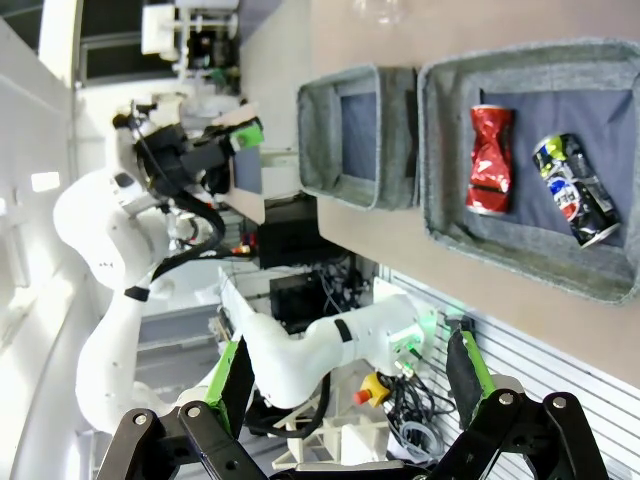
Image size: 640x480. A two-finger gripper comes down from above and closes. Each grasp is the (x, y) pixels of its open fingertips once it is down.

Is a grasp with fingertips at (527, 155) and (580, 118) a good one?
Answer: No

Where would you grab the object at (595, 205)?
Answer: [[554, 206], [602, 170]]

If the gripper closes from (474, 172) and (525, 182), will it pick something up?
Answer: Yes

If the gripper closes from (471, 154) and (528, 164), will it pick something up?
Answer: Yes

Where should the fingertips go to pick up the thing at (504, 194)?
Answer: [[469, 133], [527, 131]]

